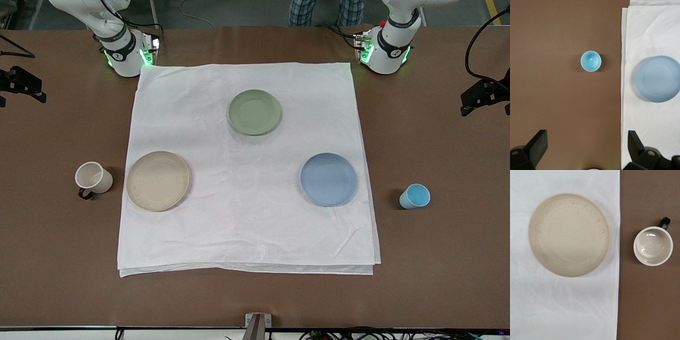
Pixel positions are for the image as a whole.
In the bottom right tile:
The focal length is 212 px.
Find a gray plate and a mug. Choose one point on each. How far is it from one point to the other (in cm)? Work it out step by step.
Gray plate: pixel (570, 234), depth ≈ 58.5 cm
Mug: pixel (652, 246), depth ≈ 58.8 cm
Difference in the image plane ≈ 23.1 cm
Depth difference = 58.8 - 58.5 = 0.3 cm
Distance = √(difference in the image plane² + depth difference²) = √(23.1² + 0.3²) = 23.1 cm
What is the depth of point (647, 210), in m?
0.57
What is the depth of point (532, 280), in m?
0.62
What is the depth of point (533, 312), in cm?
64.2
